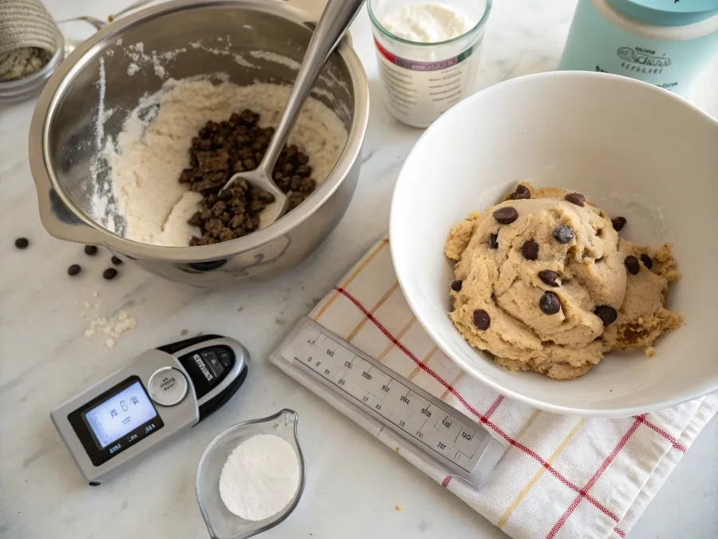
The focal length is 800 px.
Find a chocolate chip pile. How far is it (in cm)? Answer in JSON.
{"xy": [234, 159], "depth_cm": 55.6}
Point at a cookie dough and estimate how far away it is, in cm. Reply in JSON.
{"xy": [555, 284], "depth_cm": 44.3}
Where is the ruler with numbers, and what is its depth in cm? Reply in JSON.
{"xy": [391, 401], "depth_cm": 48.0}
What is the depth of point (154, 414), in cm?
47.9
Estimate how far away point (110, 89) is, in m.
0.525
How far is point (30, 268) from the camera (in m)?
0.552
